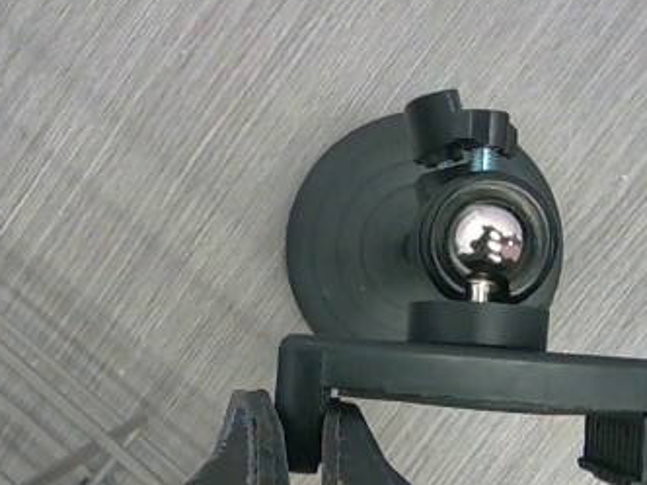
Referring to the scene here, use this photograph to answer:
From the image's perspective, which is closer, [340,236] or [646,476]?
[646,476]

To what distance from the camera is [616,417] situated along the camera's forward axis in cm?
13.6

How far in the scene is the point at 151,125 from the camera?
0.34 metres

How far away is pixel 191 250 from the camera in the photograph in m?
0.33

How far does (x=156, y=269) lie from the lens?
1.088 ft

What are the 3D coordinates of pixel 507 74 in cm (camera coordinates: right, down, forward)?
(7.6, -6.8, 32.4)

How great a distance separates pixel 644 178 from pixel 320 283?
13.9 cm

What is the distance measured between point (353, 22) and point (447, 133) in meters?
0.18

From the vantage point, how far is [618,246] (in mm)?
316

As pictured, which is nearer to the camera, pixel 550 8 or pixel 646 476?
pixel 646 476

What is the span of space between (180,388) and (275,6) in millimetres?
168

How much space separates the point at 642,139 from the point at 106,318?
0.780ft

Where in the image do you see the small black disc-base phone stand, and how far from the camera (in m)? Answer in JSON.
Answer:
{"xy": [476, 236], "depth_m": 0.144}

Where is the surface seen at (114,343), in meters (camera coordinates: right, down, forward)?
(-0.092, 0.044, 0.331)

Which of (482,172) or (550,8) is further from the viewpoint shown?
(550,8)

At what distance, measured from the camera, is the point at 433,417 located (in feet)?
1.04

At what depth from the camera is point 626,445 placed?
0.436 feet

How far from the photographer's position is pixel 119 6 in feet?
1.11
